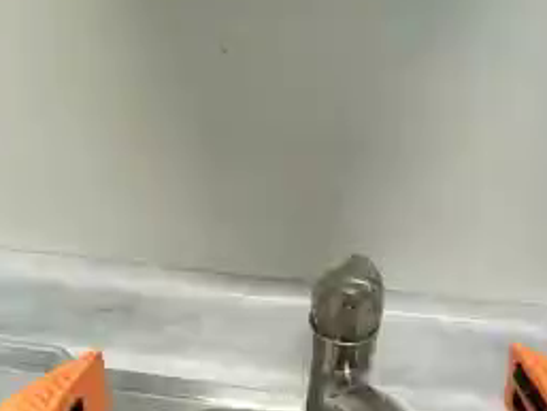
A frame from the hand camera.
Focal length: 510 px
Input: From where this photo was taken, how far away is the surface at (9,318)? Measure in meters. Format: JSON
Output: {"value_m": 0.51}
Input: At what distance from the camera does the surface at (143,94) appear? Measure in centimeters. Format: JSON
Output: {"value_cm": 39}
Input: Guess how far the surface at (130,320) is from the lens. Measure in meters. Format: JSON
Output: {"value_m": 0.49}
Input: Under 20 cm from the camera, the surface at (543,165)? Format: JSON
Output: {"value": false}
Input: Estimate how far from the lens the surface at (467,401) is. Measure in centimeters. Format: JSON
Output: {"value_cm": 45}
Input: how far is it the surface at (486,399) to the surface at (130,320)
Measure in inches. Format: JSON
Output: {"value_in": 14}
